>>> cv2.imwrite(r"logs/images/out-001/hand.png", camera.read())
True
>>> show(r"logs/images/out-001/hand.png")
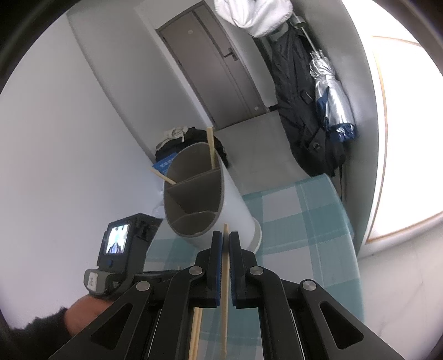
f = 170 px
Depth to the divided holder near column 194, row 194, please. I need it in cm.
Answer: roughly 25.5 centimeters
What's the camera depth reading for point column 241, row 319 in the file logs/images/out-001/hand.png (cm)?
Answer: roughly 18.7 centimeters
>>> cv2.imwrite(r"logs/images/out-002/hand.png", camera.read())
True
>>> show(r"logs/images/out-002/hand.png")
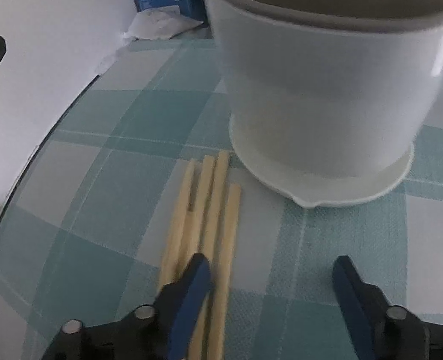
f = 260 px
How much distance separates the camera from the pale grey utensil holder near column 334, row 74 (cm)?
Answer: roughly 6.8 centimeters
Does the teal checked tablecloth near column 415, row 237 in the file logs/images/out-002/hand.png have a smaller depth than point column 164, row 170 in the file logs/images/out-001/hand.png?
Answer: yes
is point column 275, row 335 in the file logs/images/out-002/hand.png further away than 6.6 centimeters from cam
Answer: yes
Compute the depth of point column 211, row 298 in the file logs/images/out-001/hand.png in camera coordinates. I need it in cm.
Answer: roughly 6.4 centimeters
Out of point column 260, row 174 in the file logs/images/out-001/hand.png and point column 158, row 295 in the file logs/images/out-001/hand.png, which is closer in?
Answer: point column 158, row 295 in the file logs/images/out-001/hand.png
